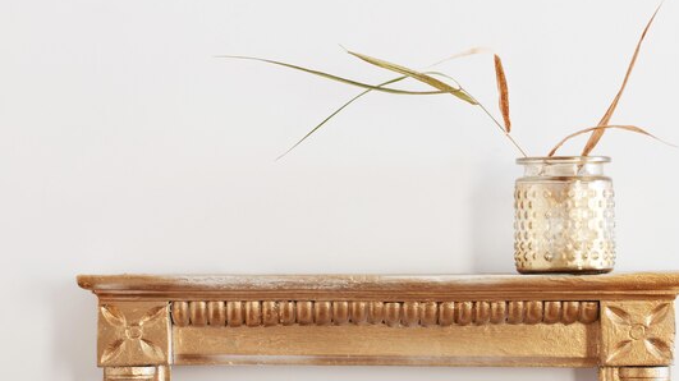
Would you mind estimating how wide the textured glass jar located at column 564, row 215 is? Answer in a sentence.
I'd say 12 centimeters.
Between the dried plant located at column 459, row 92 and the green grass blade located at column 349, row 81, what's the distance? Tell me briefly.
Straight line: 15 centimeters.
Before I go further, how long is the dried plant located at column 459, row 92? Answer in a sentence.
My estimate is 54 centimeters.
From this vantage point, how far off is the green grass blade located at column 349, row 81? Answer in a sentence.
It's roughly 202 centimeters from the lens.
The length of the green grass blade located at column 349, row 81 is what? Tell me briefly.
Maybe 29 centimeters.
